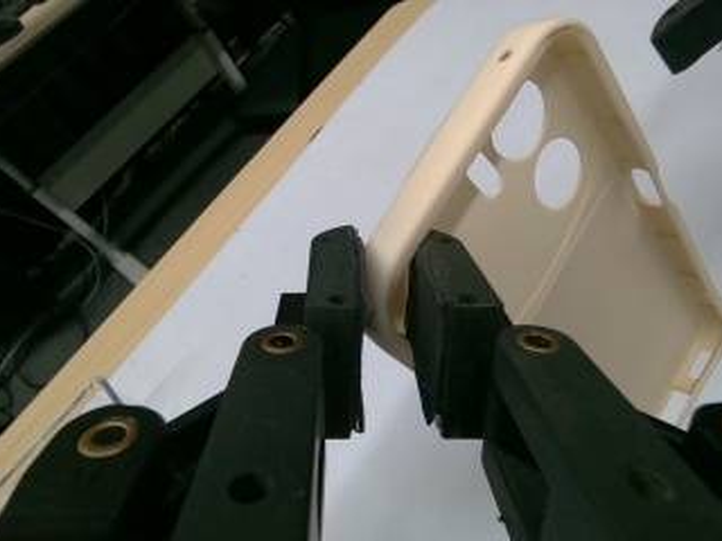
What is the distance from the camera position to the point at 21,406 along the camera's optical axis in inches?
55.01

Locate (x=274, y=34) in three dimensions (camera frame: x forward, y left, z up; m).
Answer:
(2.248, 0.403, 1.095)

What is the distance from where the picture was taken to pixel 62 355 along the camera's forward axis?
147.5 cm

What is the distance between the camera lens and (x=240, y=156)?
1788mm

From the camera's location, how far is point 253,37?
221.6cm

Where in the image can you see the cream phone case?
(574, 260)

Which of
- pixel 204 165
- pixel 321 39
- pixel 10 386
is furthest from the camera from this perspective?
pixel 204 165

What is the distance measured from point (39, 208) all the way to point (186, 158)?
0.56 m

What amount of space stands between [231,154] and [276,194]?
148.2cm

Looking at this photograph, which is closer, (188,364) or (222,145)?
(188,364)

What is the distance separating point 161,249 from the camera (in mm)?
1630

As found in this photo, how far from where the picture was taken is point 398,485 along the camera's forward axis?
0.26 m

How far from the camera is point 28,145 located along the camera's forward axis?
1.46 m

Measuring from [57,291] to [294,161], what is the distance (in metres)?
1.56

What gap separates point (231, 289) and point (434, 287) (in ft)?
1.10

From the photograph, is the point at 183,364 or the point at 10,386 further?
the point at 10,386

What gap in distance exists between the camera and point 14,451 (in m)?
0.41

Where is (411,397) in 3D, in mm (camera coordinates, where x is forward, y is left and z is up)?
(282, -29, -73)
